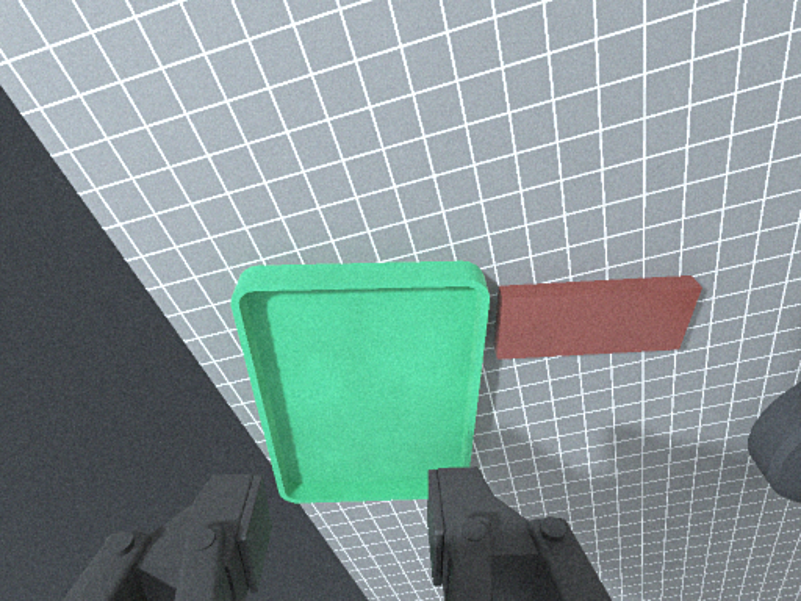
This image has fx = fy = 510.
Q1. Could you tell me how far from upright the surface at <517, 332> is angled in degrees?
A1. 90

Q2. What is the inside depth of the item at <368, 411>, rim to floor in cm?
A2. 1

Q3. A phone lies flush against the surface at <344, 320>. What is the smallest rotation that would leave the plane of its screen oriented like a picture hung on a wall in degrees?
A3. 90

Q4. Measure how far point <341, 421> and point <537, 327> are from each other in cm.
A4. 10

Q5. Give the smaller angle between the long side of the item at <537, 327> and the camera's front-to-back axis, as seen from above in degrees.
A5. 90

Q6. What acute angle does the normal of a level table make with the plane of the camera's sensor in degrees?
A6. 53

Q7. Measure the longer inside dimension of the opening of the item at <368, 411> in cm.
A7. 13

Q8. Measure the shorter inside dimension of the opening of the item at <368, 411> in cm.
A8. 9

